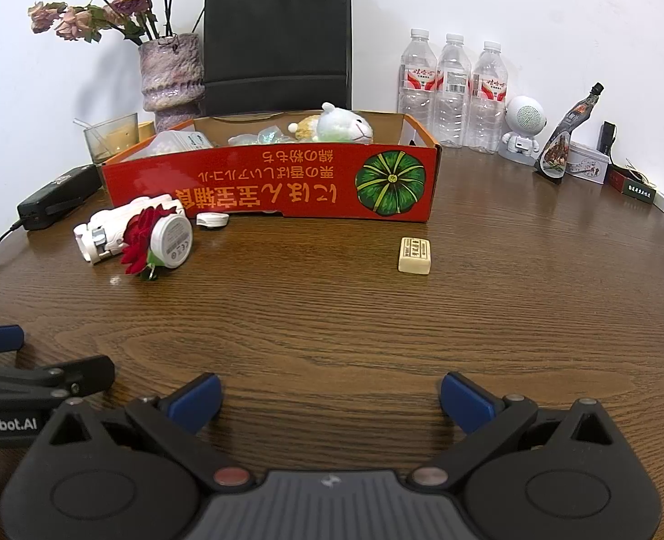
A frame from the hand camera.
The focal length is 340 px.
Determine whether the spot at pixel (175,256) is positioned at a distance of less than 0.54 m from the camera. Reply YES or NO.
YES
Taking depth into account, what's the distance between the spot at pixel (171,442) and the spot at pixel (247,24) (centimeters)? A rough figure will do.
60 cm
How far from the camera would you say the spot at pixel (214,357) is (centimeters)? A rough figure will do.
17 cm
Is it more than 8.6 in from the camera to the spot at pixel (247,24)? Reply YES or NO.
YES
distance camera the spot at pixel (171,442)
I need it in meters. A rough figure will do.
0.06 m
